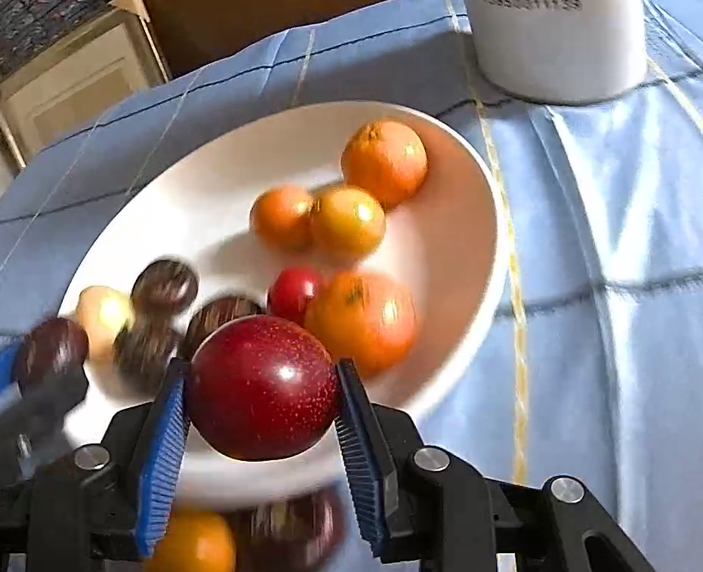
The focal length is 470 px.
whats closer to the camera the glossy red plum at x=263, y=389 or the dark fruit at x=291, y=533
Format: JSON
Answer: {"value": "glossy red plum"}
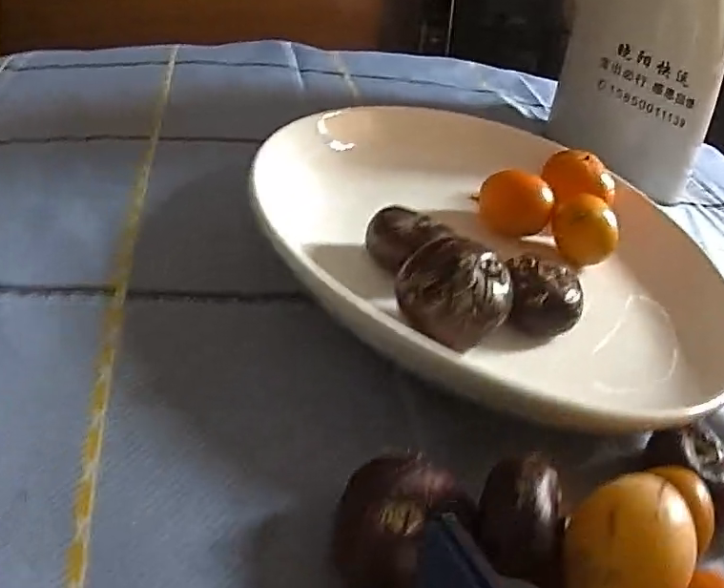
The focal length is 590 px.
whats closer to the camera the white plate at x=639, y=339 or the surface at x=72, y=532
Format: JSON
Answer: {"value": "surface at x=72, y=532"}
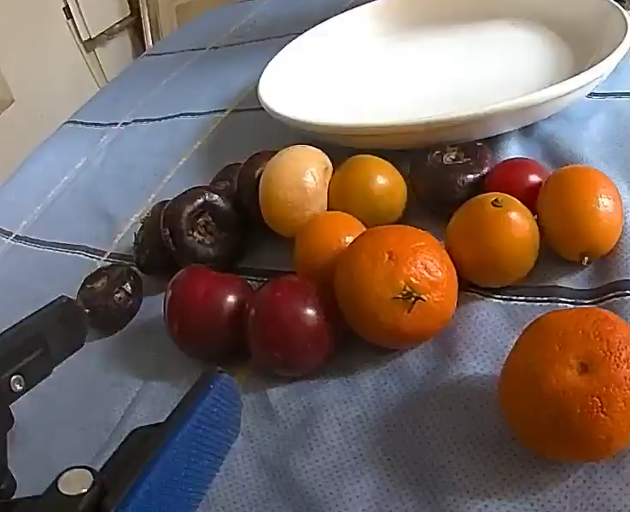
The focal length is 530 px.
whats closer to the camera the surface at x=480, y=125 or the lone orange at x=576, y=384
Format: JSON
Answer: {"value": "lone orange at x=576, y=384"}
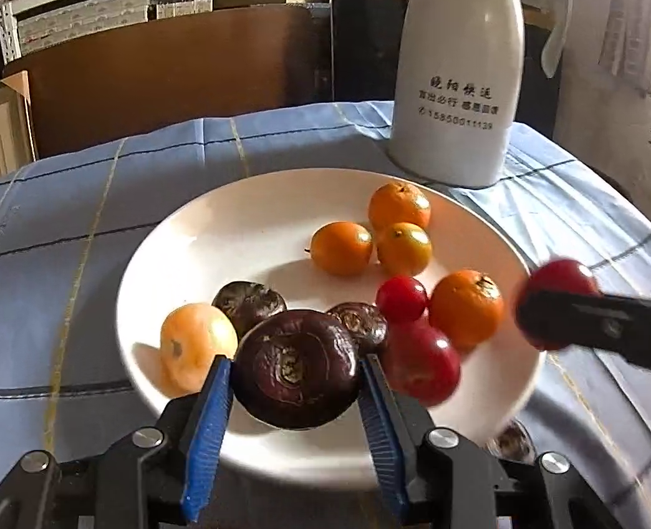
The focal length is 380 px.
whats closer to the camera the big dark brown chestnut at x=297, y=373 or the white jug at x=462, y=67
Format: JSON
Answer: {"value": "big dark brown chestnut"}
